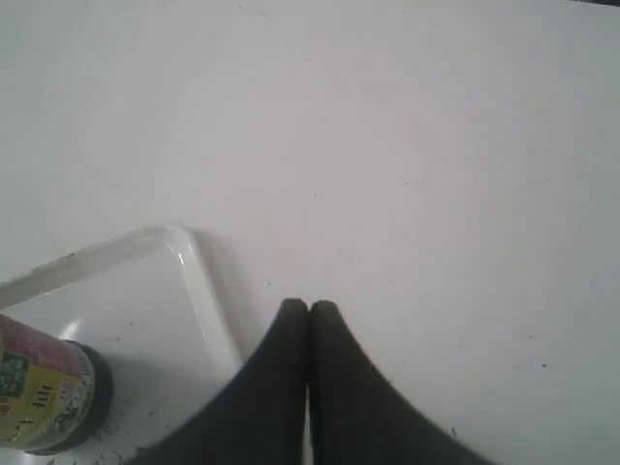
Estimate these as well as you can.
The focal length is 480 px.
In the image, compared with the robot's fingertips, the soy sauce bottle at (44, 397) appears lower.
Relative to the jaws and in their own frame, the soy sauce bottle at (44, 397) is 13 centimetres to the left, 9 centimetres down and 9 centimetres forward.
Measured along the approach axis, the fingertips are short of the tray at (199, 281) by 20 centimetres.
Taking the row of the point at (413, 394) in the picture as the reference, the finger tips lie above it.
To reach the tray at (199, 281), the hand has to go left.
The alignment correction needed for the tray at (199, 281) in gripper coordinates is 8 centimetres to the left and 9 centimetres down.
